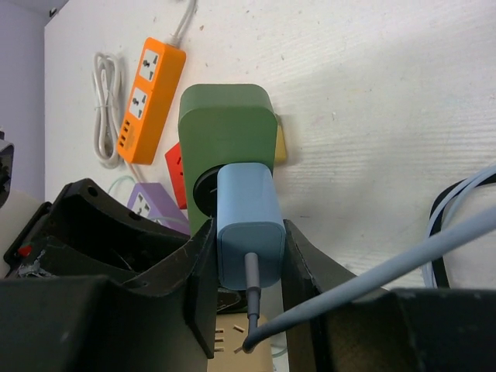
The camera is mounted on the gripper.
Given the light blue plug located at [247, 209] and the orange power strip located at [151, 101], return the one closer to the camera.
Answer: the light blue plug
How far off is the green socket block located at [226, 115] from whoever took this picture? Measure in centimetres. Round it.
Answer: around 14 centimetres
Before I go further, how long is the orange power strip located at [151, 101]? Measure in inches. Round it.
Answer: around 6 inches
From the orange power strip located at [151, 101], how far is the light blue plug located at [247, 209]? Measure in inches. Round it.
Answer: around 12 inches
